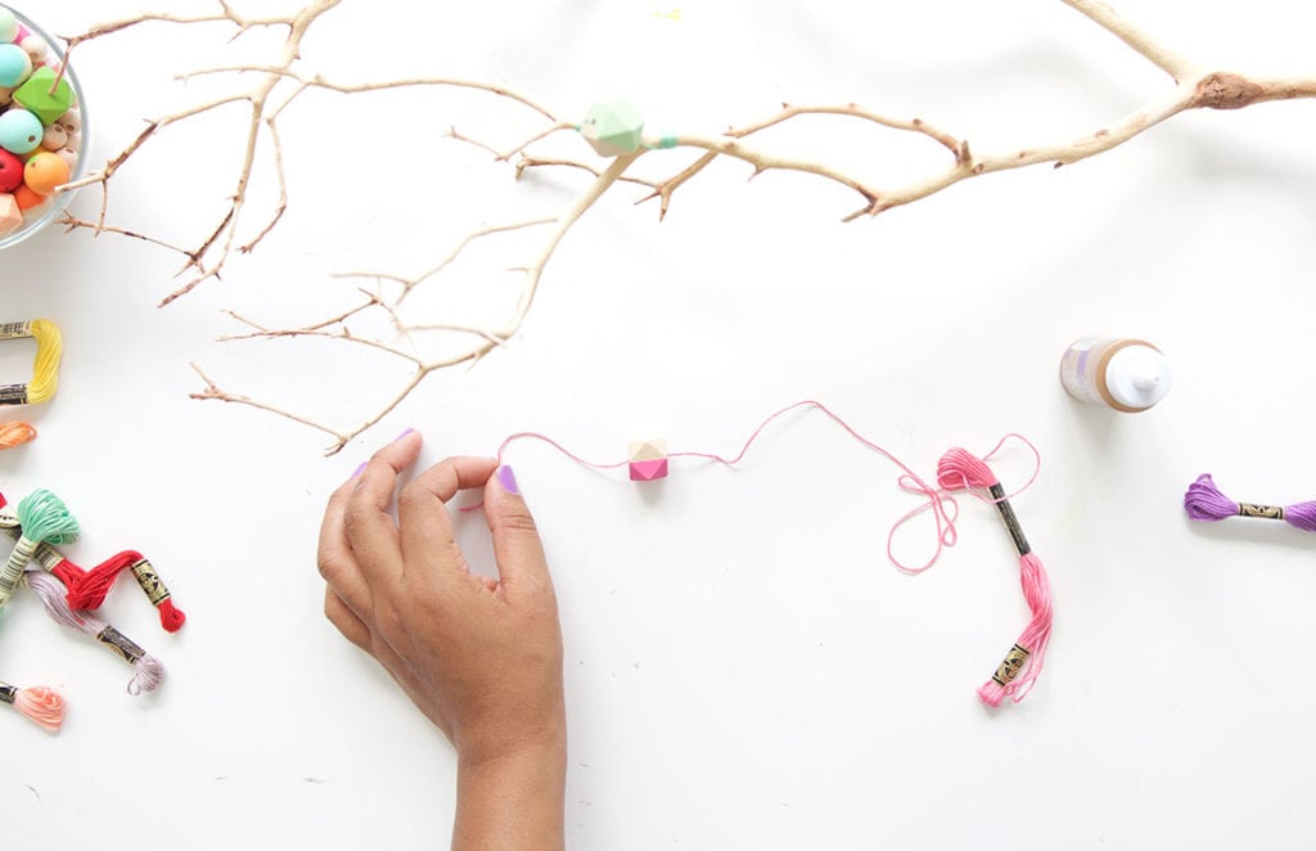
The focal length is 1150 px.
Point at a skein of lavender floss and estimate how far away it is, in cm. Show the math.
Position in the image: (98, 631)
Edges: (23, 573), (160, 683)
Span in pixels = √((160 - 23)² + (683 - 573)²) = 176 px
Real span ≈ 8.2 cm
Distance = focal length · real span / span in pixels = 1150 · 8.2 / 176 = 53.6 cm
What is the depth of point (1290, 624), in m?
0.542
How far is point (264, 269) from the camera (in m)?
0.537
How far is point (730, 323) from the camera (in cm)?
53.7
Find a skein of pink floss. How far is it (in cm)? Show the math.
Position in the image: (1030, 579)
Edges: (977, 458), (1032, 687)
Span in pixels = √((1032 - 977)² + (687 - 458)²) = 236 px
Real span ≈ 11.0 cm
Distance = focal length · real span / span in pixels = 1150 · 11.0 / 236 = 53.6 cm
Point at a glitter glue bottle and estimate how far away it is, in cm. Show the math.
Position in the image: (1116, 373)
Edges: (1060, 365), (1171, 379)
Span in pixels = √((1171 - 1060)² + (379 - 365)²) = 112 px
Real span ≈ 4.8 cm
Distance = focal length · real span / span in pixels = 1150 · 4.8 / 112 = 49.3 cm
